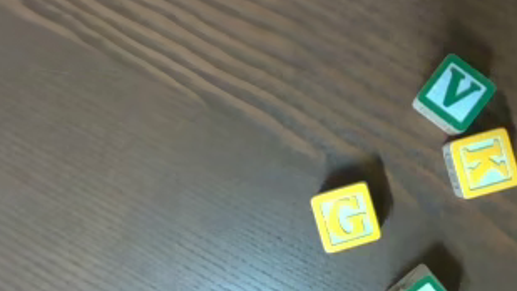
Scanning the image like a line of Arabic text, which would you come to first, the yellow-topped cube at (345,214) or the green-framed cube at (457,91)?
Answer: the green-framed cube
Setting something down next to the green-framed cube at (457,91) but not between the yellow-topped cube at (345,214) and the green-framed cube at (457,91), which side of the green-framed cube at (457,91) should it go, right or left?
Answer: right
